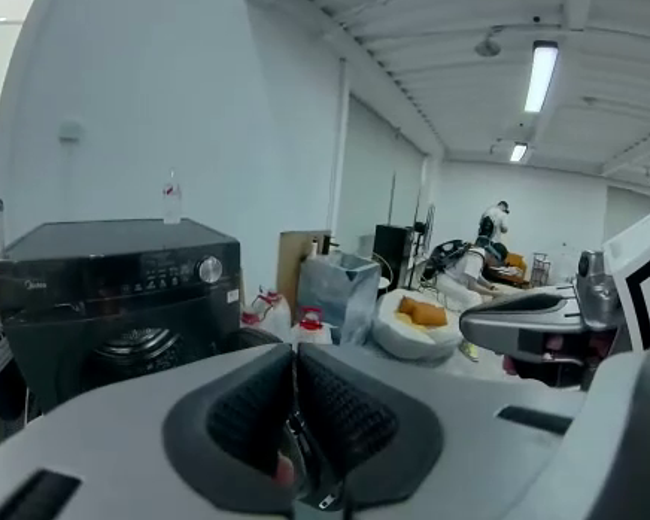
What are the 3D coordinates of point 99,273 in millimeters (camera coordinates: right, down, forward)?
(-452, 42, 329)

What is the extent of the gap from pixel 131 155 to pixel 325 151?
156.0 centimetres

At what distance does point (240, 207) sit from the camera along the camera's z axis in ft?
4.59

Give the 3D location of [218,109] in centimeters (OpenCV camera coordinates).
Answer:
(-62.3, -89.9, 107.7)

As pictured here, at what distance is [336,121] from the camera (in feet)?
6.35

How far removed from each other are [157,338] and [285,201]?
1.40 metres

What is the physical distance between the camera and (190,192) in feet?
3.63

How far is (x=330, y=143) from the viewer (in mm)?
1942

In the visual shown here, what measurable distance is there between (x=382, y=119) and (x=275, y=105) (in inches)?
85.34

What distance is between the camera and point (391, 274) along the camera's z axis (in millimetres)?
2766

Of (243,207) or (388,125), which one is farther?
(388,125)

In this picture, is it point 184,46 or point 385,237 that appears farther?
point 385,237

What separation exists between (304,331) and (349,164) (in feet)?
6.75

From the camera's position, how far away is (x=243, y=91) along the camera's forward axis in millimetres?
1157

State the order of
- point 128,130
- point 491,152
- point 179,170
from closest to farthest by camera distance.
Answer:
1. point 128,130
2. point 179,170
3. point 491,152

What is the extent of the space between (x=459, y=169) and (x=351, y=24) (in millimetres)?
4905

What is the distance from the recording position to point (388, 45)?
5.665 ft

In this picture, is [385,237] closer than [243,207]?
No

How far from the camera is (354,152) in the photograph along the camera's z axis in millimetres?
2500

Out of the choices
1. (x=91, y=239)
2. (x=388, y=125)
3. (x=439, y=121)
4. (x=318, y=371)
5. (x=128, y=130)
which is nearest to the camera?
(x=318, y=371)

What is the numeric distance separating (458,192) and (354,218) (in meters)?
4.02

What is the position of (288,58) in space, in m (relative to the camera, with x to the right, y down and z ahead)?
(-0.238, -1.540, 1.324)

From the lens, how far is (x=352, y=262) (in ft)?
6.99
